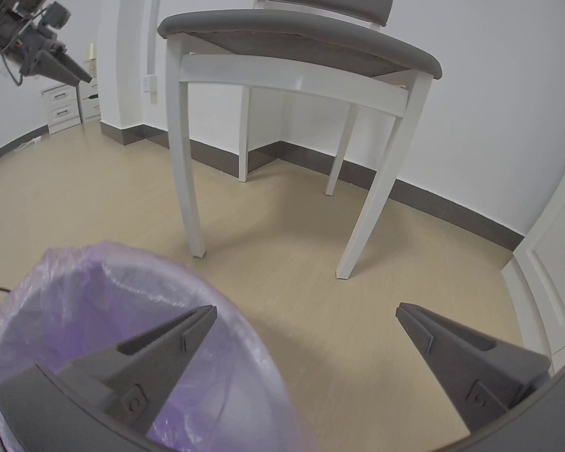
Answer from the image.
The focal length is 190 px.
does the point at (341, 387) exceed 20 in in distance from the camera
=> No.
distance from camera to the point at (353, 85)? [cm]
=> 19.6 cm.
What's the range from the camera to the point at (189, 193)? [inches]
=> 13.1 in.
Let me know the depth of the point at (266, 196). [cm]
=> 65.5 cm.
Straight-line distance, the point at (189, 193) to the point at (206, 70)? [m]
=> 0.201 m.
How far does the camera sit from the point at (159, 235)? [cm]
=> 46.8 cm.
